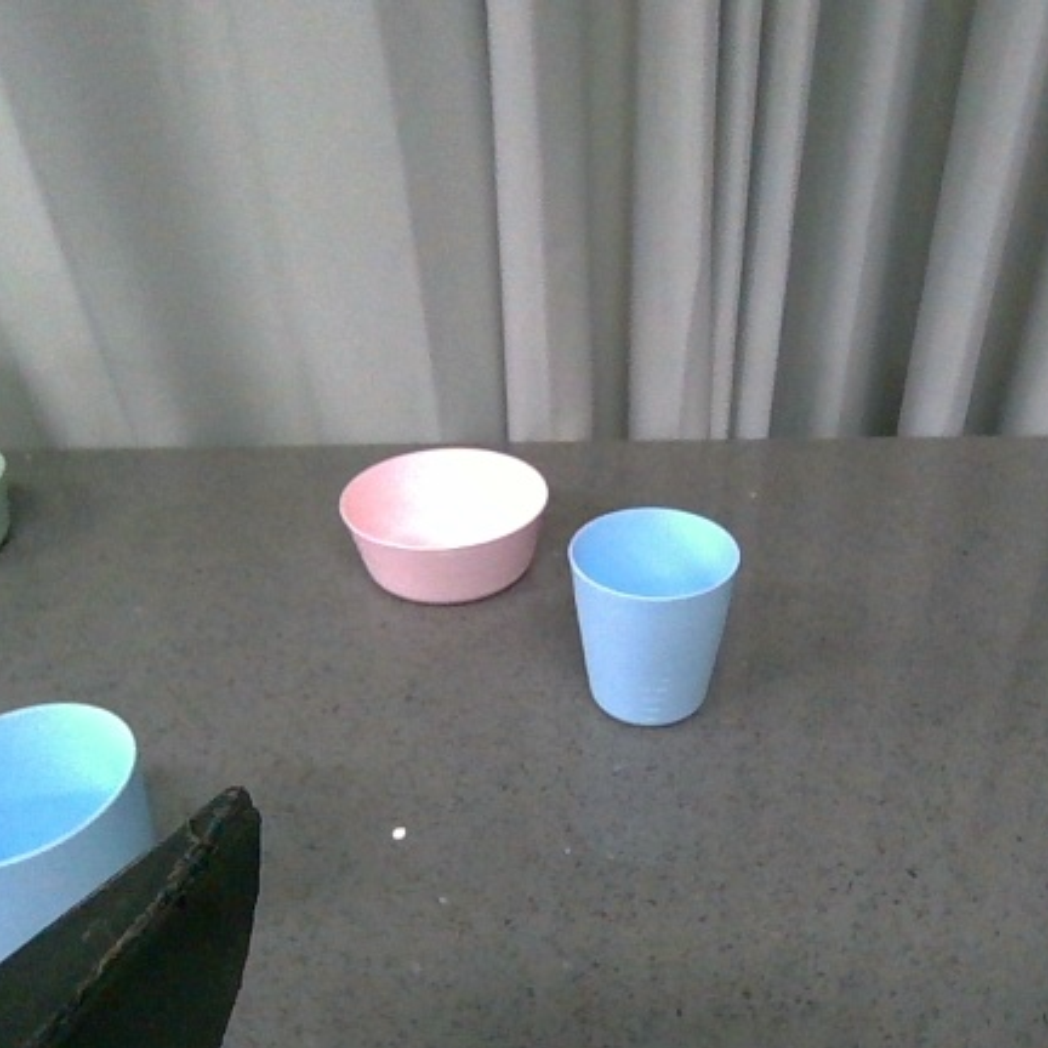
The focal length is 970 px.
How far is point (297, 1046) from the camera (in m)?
0.324
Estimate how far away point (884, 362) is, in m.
0.733
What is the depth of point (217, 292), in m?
0.684
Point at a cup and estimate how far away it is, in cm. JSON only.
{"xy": [653, 571], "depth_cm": 47.3}
